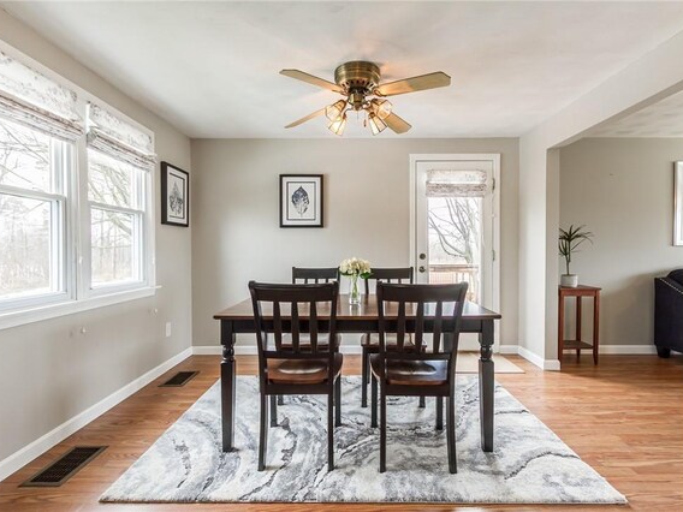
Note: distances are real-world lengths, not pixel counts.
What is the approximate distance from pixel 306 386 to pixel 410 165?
113 inches

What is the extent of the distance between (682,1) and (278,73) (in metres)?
2.20

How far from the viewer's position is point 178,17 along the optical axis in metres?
1.96

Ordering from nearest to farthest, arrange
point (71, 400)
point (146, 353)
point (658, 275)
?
point (71, 400)
point (146, 353)
point (658, 275)

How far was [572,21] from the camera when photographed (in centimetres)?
197

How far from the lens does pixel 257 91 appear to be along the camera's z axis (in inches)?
114

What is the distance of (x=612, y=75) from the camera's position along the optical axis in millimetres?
2615

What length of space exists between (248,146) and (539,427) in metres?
3.67

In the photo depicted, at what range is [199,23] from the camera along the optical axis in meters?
2.01

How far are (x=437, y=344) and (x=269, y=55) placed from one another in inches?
76.3

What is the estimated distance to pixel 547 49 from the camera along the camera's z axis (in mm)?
2262

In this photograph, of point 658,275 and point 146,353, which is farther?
point 658,275

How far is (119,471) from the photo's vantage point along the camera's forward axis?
6.54ft

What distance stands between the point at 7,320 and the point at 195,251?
7.58ft

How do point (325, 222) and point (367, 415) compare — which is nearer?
point (367, 415)

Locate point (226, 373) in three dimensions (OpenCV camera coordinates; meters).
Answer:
(-0.62, 0.64, 2.11)

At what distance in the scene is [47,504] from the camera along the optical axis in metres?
1.76

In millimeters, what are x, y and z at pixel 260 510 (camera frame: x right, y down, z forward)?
(-354, 1114, 1699)

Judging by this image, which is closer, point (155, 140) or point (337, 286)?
point (337, 286)

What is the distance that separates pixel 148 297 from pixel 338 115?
2226 mm

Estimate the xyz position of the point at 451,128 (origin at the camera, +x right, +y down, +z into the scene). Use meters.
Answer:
(1.09, -1.26, 3.78)

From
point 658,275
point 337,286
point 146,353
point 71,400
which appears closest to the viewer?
point 337,286

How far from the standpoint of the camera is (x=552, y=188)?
11.6 feet
